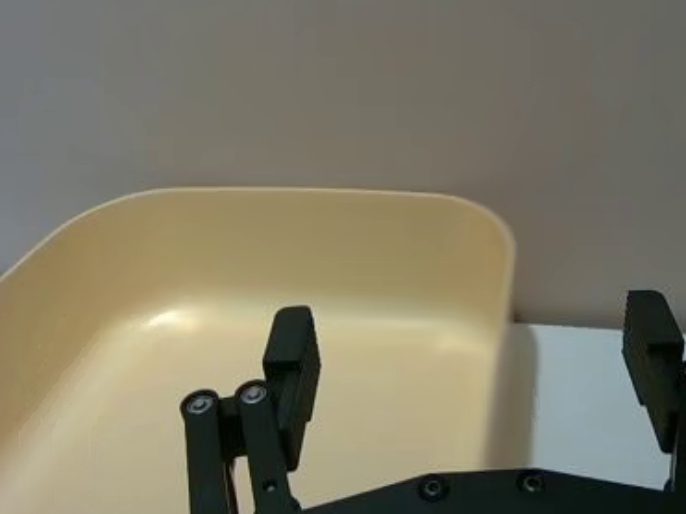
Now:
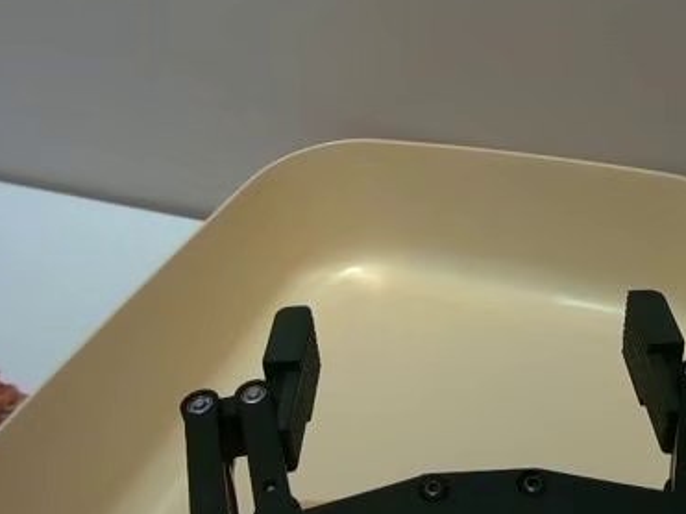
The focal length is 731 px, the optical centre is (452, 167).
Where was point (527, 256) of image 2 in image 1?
[327, 282]
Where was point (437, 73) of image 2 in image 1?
[228, 123]
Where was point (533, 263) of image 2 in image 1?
[333, 289]
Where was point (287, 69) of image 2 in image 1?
[92, 129]
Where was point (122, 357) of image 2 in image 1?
out of view
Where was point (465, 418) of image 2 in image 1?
hidden
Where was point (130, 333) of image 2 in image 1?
out of view
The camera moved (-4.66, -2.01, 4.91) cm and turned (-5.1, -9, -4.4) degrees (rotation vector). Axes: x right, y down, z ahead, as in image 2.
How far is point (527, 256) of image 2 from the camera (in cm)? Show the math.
In image 1: (327, 282)
Lens distortion: small
Corrected for the turn = (327, 282) rotated by (5.1, 9, 4.4) degrees = (438, 209)
Shift in x = 438 - 527 = -89 px
Pixels from centre = 438 - 452 = -14 px
Depth = (focal length × move right - pixels from centre × move ahead) / shift = (731 × (-4.66) - (-14) × 4.91) / (-89) = (-3406.46 - (-68.74)) / (-89) = -3337.72 / (-89) = 37.5 cm
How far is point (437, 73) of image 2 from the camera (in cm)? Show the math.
In image 1: (228, 123)
Lens distortion: small
Corrected for the turn = (228, 123) rotated by (5.1, 9, 4.4) degrees = (353, 47)
Shift in x = 353 - 437 = -84 px
Pixels from centre = 353 - 452 = -99 px
Depth = (focal length × move right - pixels from centre × move ahead) / shift = (731 × (-4.66) - (-99) × 4.91) / (-84) = (-3406.46 - (-486.09)) / (-84) = -2920.37 / (-84) = 34.8 cm
